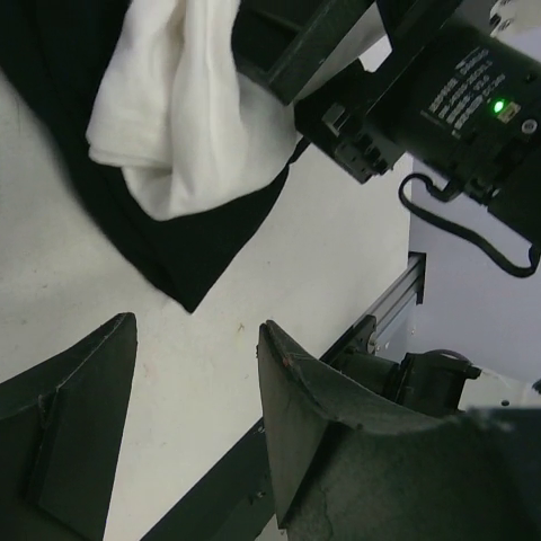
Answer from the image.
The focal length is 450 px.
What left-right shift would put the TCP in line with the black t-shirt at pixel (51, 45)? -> 6.6 cm left
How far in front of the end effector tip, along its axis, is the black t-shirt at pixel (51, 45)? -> 11.7 cm
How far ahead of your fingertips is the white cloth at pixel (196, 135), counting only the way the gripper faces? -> 8.0 cm
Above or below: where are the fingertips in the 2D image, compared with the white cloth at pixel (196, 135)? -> Below
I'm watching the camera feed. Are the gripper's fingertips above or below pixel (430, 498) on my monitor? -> Above
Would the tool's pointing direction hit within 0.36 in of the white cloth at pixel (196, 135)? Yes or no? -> No
